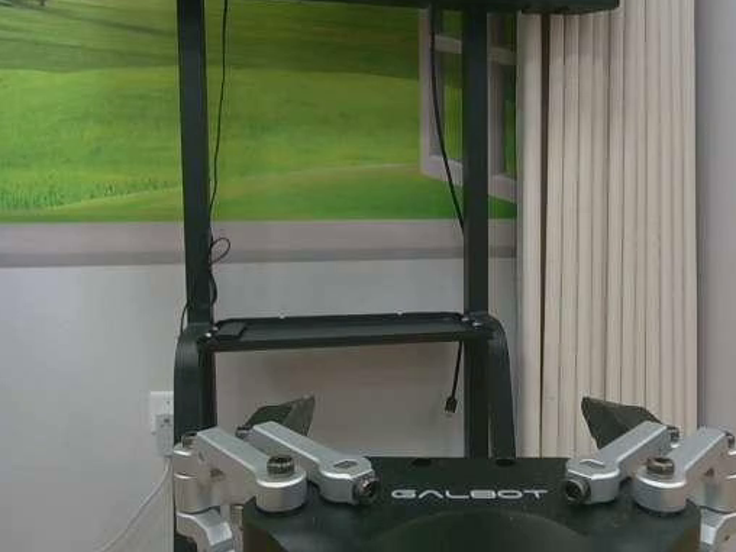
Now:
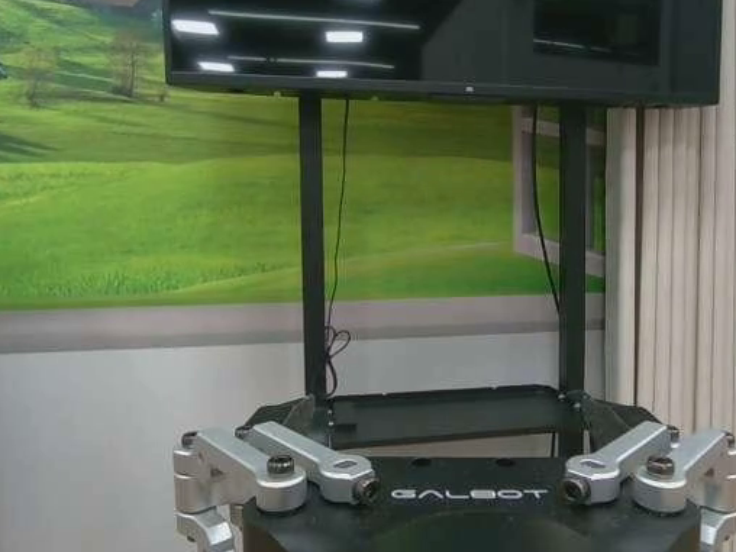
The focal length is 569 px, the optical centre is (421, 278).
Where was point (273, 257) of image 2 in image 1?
[165, 174]
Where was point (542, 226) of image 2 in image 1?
[445, 146]
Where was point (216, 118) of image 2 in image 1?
[102, 25]
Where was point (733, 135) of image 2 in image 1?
[642, 48]
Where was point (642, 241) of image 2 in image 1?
[547, 157]
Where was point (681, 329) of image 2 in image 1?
[589, 250]
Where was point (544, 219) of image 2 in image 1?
[448, 139]
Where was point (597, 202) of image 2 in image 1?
[509, 124]
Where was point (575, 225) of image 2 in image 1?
[477, 139]
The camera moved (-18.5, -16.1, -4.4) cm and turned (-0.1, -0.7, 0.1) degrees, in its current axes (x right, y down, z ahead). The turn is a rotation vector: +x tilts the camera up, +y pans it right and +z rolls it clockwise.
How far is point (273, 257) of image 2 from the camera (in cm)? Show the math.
In image 1: (165, 174)
Lens distortion: small
Without the rotation = (165, 174) rotated by (0.1, 0.7, -0.1) degrees = (173, 174)
Parallax in x = 173 - 273 = -100 px
Pixels from centre = 173 - 421 = -248 px
Depth = (focal length · move right - pixels from centre · move ahead) / parallax = (569 · (-18.5) - (-248) · (-4.4)) / (-100) = (-10526.5 - 1091.2) / (-100) = -11617.7 / (-100) = 116.2 cm
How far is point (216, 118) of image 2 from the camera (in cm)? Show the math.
In image 1: (102, 25)
Lens distortion: small
Without the rotation = (102, 25) rotated by (0.1, 0.7, -0.1) degrees = (110, 26)
Parallax in x = 110 - 216 = -106 px
Pixels from centre = 110 - 421 = -311 px
Depth = (focal length · move right - pixels from centre · move ahead) / parallax = (569 · (-18.5) - (-311) · (-4.4)) / (-106) = (-10526.5 - 1368.4) / (-106) = -11894.9 / (-106) = 112.2 cm
